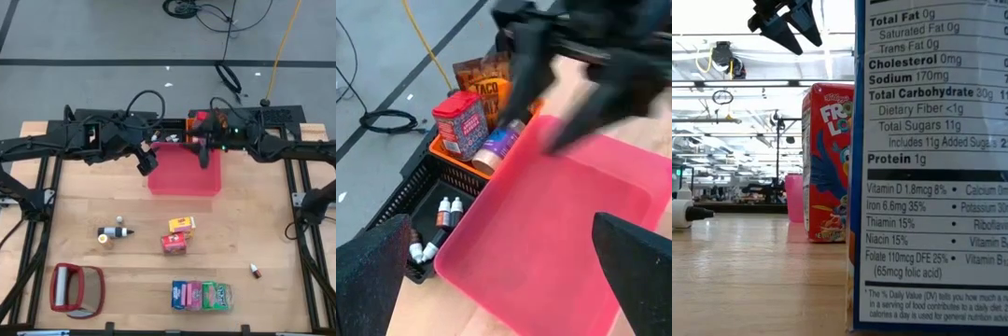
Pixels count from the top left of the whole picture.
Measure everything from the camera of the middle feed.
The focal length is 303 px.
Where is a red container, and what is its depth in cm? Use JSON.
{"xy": [461, 121], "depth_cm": 41.3}
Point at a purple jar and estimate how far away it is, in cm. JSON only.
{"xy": [498, 147], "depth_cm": 42.4}
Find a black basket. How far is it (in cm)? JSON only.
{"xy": [418, 202], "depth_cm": 45.3}
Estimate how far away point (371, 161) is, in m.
1.641
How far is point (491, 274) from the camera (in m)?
0.384
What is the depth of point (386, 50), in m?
2.153
